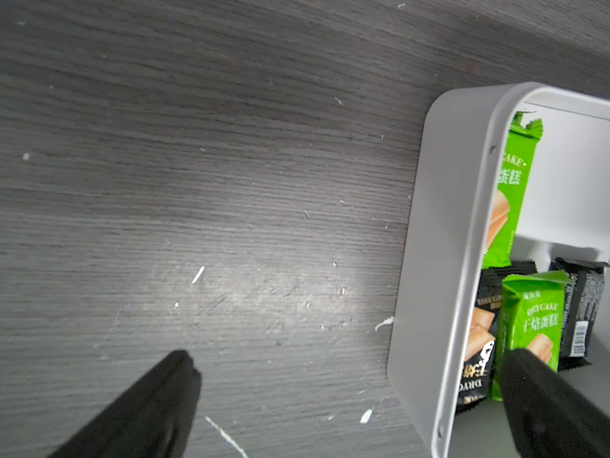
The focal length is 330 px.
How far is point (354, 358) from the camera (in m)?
0.20
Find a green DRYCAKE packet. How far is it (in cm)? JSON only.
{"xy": [534, 295], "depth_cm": 18.6}
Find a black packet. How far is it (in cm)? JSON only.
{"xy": [586, 273], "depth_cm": 22.0}
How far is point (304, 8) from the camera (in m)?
0.15
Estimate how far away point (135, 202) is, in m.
0.14
